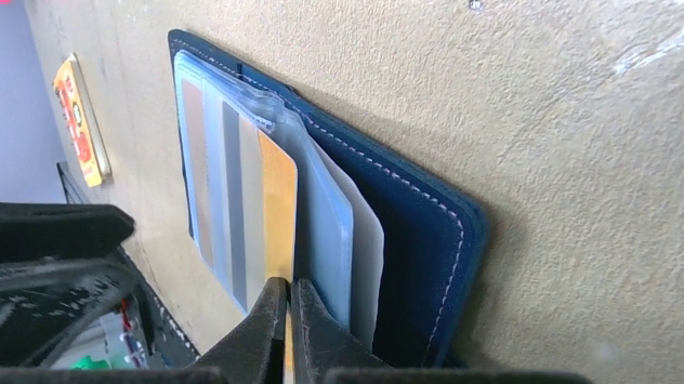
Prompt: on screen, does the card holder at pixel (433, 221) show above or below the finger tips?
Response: Above.

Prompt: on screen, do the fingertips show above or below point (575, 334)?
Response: Above.

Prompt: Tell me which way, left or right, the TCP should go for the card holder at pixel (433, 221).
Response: Right.

